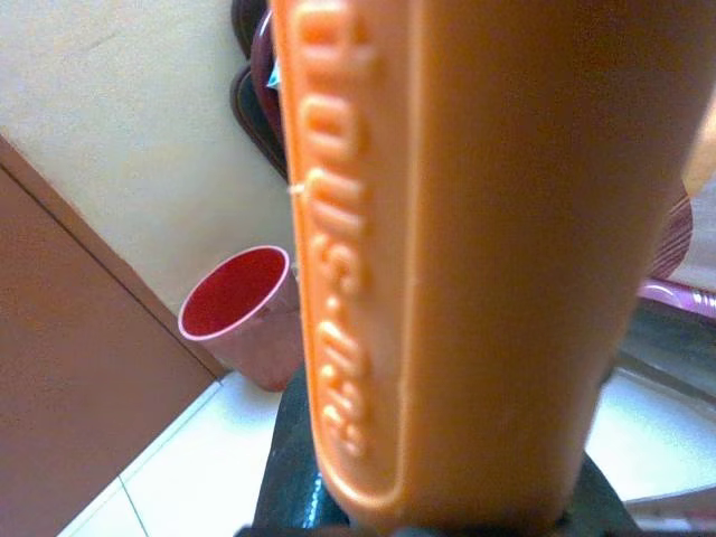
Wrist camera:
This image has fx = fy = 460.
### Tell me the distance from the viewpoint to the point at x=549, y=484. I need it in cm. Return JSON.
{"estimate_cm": 6.4}

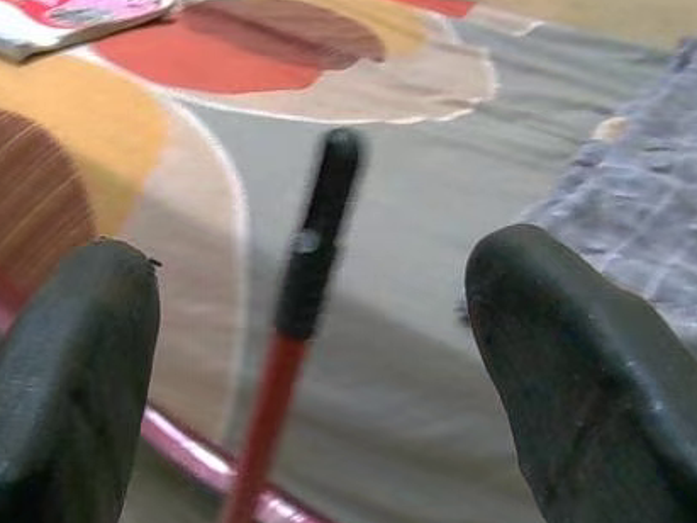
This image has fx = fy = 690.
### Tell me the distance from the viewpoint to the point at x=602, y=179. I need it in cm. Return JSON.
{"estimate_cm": 65.5}

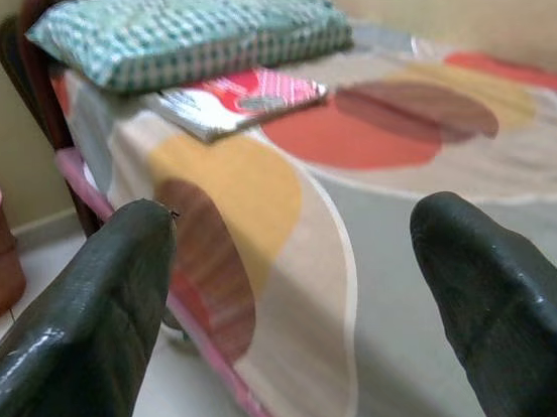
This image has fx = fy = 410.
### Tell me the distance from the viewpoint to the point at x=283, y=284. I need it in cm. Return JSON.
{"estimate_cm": 42.4}

